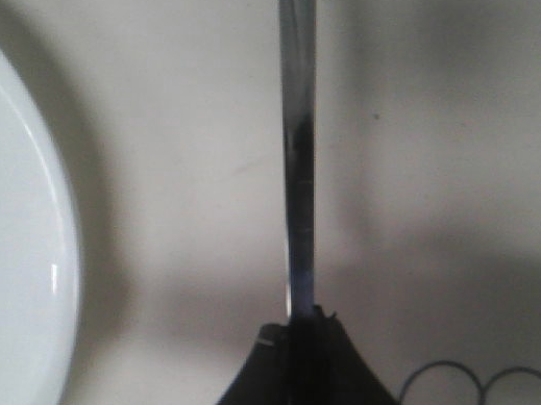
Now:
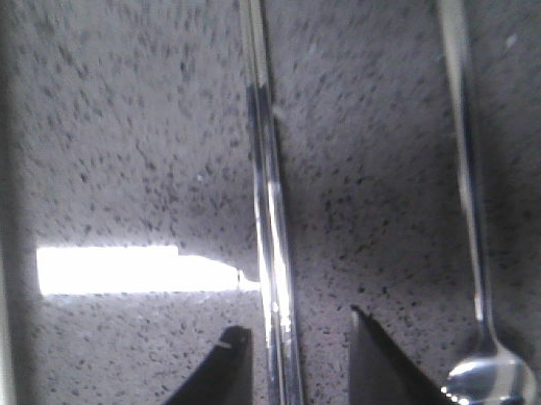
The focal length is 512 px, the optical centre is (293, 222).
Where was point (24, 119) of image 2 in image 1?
out of view
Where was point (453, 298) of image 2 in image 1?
out of view
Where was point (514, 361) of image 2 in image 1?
out of view
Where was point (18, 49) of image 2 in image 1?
out of view
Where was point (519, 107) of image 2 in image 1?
out of view
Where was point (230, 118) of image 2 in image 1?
out of view
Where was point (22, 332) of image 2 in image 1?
out of view
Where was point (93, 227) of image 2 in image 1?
out of view
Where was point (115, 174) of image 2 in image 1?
out of view
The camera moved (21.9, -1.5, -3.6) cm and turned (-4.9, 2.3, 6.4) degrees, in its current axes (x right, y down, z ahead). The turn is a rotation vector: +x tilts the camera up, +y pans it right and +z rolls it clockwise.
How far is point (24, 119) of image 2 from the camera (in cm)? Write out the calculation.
Match in image 1: out of view, so can't triangulate
Depth by eye ≈ 18.5 cm
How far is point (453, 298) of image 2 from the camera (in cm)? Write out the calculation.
Match in image 1: out of view, so can't triangulate
Depth by eye ≈ 19.5 cm
